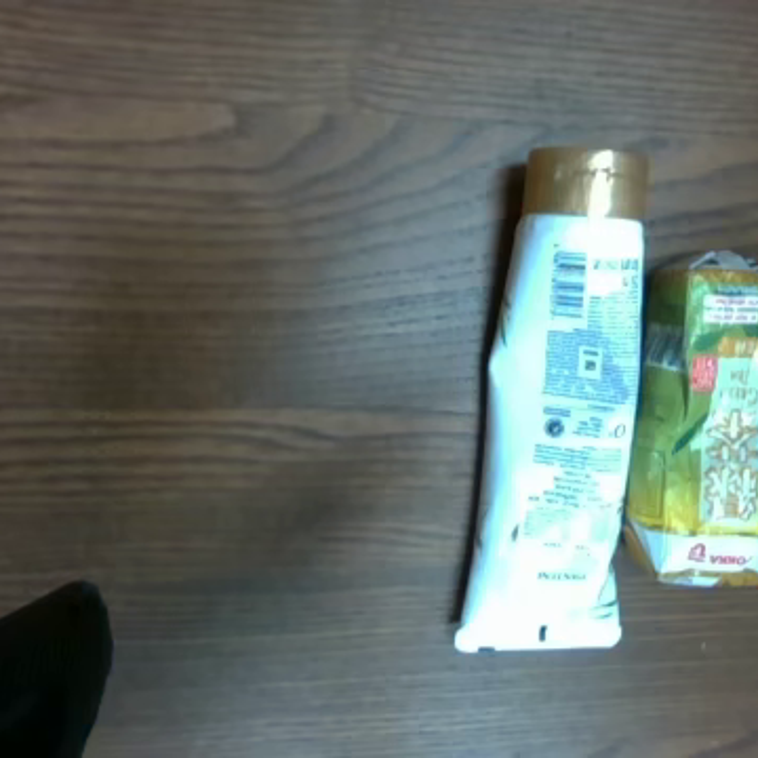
Sliding the tube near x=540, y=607 over to the white barcode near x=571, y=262 would move it in the image in this vertical direction: up.
Considering only the image's vertical axis, the way the white barcode lies from the packet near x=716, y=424 is up.
Horizontal move in the image needed to bring the packet to the white barcode: left.
Left/right direction to push the tube to the packet: right.
